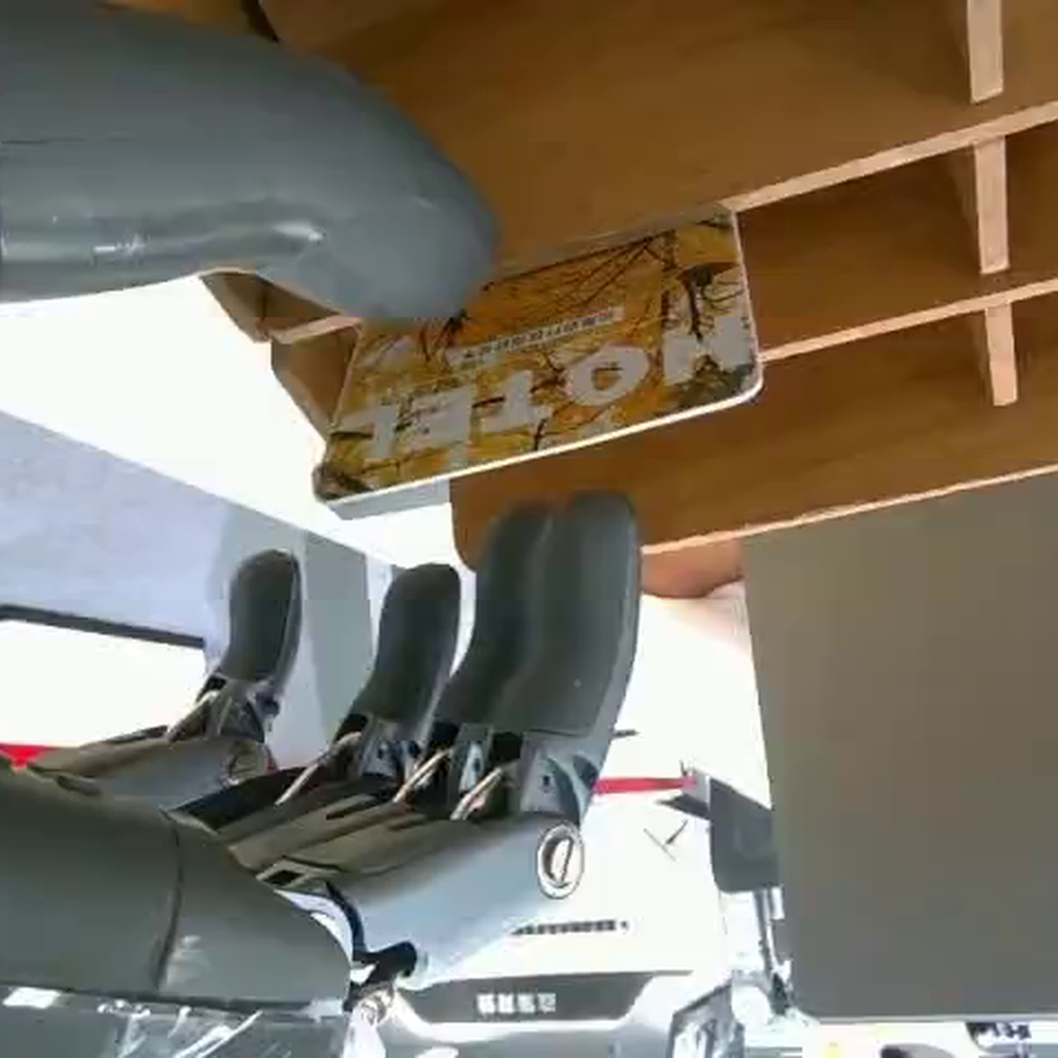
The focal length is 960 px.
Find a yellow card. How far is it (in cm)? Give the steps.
Pixel: (543, 355)
Edge pixels: (327, 419), (748, 304)
Apparent size = sqrt((748 - 327)**2 + (419 - 304)**2) = 436 px
Actual size ~ 5.6 cm
Distance from the camera = focal length * actual size / apparent size = 960 * 5.6 / 436 = 12.3 cm
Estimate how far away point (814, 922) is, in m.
0.273
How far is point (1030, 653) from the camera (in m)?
0.282
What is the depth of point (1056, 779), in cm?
26.3
